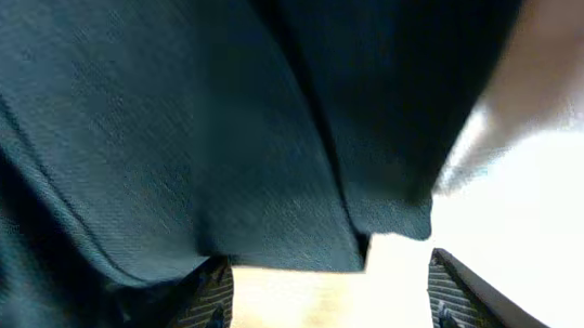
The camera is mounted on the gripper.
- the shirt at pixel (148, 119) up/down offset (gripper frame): 4 cm up
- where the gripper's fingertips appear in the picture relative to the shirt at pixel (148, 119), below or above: below
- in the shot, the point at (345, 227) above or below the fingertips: above
